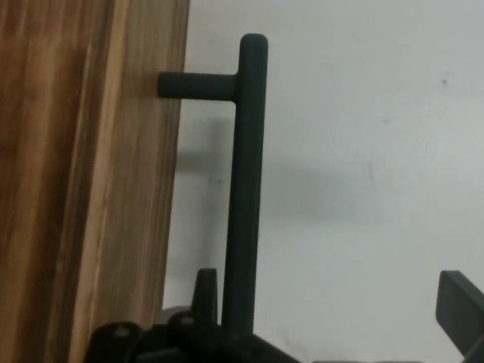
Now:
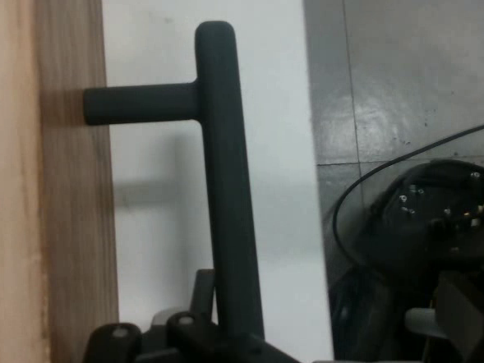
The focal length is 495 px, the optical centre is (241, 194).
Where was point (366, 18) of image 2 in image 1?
out of view
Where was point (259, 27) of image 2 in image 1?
out of view
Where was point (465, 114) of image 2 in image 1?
out of view
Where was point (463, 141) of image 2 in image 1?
out of view
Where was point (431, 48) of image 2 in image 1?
out of view
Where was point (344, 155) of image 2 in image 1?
out of view
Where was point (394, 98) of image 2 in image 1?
out of view
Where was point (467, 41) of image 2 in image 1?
out of view
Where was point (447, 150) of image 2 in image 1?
out of view
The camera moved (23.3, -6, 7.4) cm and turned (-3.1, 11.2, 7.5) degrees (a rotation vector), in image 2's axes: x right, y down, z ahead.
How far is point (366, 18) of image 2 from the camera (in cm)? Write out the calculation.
Same point in image 1: out of view, so can't triangulate
Depth ≈ 114.5 cm
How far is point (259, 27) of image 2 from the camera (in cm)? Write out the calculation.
Same point in image 1: out of view, so can't triangulate
Depth ≈ 27.1 cm
